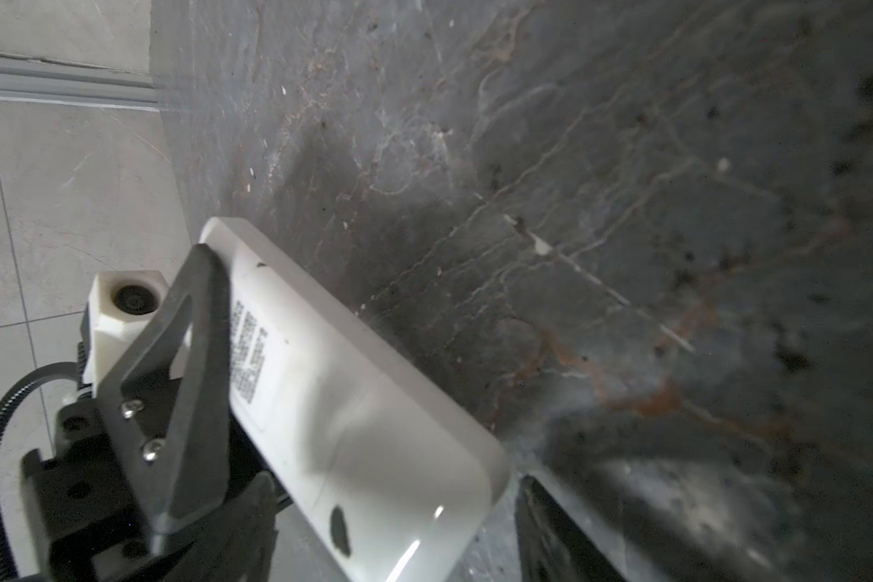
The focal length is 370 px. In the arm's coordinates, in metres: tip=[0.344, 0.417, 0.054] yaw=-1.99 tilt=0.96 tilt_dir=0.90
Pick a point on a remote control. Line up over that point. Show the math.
Remote control: at (347, 407)
Going straight down, the gripper lands at: (392, 492)
Offset right in the picture ~ -0.013 m
Offset up in the picture ~ 0.018 m
Picture right, in the arm's axes = (cos(yaw), sin(yaw)) = (cos(-1.99), sin(-1.99)) = (-0.407, -0.913)
Picture up, in the arm's axes = (-sin(yaw), cos(yaw)) = (0.913, -0.407)
Move = offset right * picture right + offset up * picture up = -0.013 * (-0.407, -0.913) + 0.018 * (0.913, -0.407) = (0.022, 0.005) m
Target = tip + move = (0.344, 0.417) + (0.022, 0.005) = (0.366, 0.422) m
Distance to move = sqrt(0.022**2 + 0.005**2) = 0.023 m
Lined up before the move (within 0.02 m)? 0.023 >= 0.02, so no
